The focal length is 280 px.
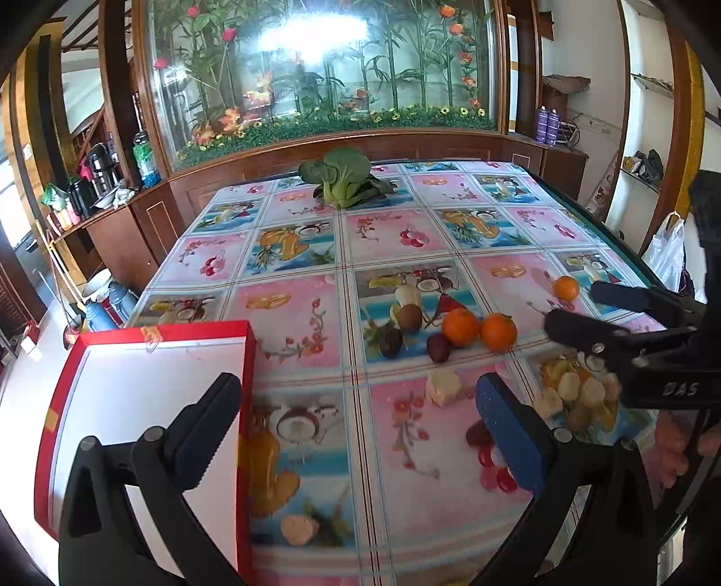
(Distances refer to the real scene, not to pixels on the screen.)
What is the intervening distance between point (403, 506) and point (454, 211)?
0.42 meters

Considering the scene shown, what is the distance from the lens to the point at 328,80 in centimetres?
99.2

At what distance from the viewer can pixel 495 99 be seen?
1064mm

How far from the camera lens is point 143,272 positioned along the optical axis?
1218 millimetres

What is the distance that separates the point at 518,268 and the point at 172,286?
463mm

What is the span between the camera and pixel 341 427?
0.625 ft

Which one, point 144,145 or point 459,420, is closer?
point 459,420

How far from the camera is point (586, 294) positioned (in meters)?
0.27

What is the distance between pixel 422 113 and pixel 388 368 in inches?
54.00

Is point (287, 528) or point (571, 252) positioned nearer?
point (287, 528)

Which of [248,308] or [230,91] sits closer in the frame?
[248,308]

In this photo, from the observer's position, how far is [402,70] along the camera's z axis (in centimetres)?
99.8

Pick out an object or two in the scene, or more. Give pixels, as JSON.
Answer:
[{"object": "glass flower display", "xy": [316, 67]}]

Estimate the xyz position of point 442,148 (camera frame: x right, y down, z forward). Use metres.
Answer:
(0.420, -0.735, 1.191)

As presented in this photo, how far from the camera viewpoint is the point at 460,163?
1.887 feet

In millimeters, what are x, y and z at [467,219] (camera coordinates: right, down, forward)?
(174, -124, 406)

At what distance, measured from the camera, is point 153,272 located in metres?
1.23

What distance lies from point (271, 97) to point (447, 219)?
1118mm
